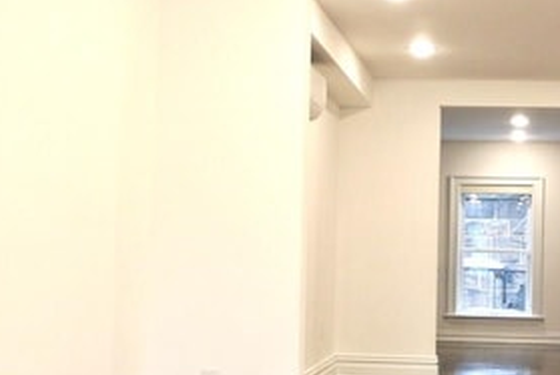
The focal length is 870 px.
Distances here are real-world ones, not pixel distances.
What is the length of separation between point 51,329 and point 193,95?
1280mm

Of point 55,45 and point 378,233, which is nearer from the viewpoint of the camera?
point 55,45

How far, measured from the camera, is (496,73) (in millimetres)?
6481

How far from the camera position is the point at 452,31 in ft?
17.3

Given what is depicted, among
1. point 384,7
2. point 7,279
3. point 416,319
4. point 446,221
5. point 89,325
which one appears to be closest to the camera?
point 7,279

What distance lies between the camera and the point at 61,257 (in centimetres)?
311

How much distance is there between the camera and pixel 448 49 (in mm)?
5775

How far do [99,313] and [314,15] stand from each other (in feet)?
6.89

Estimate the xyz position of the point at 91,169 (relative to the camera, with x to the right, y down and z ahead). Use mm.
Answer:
(-681, -61, 3342)

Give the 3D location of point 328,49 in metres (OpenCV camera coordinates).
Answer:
(0.28, -0.79, 5.07)

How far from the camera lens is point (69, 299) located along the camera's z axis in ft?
10.4

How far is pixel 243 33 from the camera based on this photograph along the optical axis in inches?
152

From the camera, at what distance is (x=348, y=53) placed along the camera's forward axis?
5.76 meters

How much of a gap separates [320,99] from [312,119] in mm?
196

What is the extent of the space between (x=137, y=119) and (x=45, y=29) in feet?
2.49

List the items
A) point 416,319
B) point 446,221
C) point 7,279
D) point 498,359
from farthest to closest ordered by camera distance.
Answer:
1. point 446,221
2. point 498,359
3. point 416,319
4. point 7,279

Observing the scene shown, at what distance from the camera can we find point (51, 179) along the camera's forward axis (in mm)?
3054

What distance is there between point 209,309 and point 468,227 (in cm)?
732

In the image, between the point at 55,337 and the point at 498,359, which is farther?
the point at 498,359

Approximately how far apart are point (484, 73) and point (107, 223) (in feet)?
12.8

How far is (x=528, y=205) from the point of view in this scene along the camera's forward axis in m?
10.4

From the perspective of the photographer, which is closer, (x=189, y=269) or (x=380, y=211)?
(x=189, y=269)

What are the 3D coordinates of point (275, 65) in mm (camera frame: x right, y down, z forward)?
(-9, -521, 3812)
